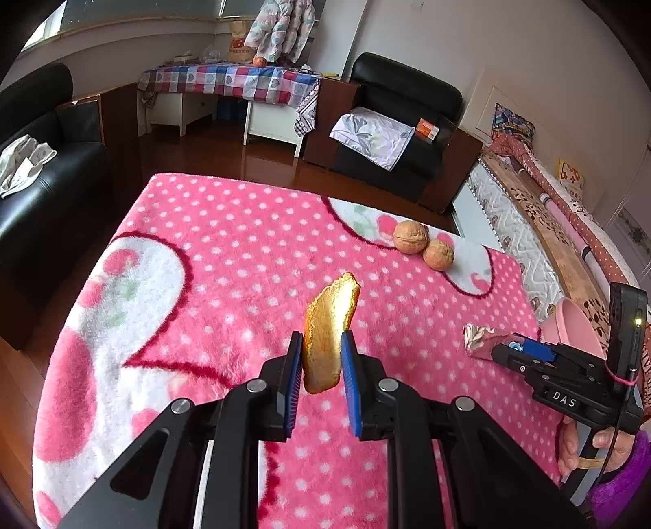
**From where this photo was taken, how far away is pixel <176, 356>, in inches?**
Depth: 5.4 in.

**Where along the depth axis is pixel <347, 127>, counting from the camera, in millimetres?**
The camera is 1116 mm from pixel <347, 127>.

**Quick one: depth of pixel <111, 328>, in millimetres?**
Roughly 128 mm from the viewpoint.

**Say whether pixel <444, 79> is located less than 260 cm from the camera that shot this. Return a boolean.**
true

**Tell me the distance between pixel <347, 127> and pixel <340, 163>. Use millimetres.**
Just about 233 mm.

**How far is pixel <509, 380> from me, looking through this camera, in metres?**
The camera is 0.189 m from pixel <509, 380>.

